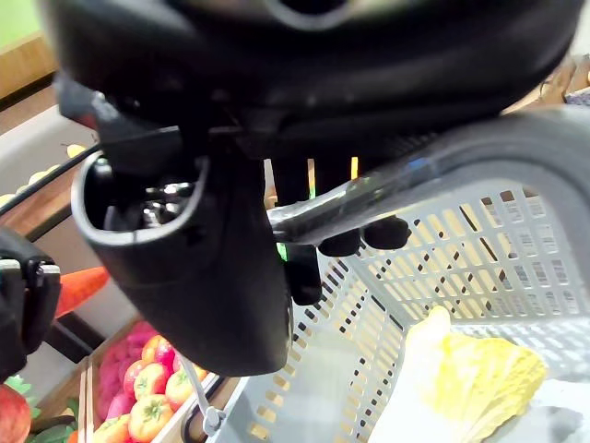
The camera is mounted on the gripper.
Question: Farther one, the basket handle at pixel x=405, y=184 or the spot at pixel x=244, y=403?
Answer: The spot at pixel x=244, y=403

Question: what's the real distance the spot at pixel x=142, y=176 to the spot at pixel x=178, y=297
A rough figure will do.
Answer: 0.03 m

Question: Find the real distance, not the image one, between the spot at pixel x=205, y=195 and the spot at pixel x=403, y=148. A rough figure will do.
Answer: 0.04 m

Question: For the spot at pixel x=142, y=176 and the spot at pixel x=415, y=397, whose distance to the camera is larger?
Answer: The spot at pixel x=415, y=397

Question: From the camera, how far is the spot at pixel x=178, y=297? A rough figure will do.
Answer: 0.06 m

Question: depth of the spot at pixel x=205, y=195
A rough figure will do.
Answer: 0.05 m

Question: I want the one farther from the camera, the spot at pixel x=403, y=148 or the spot at pixel x=387, y=377.
Answer: The spot at pixel x=387, y=377

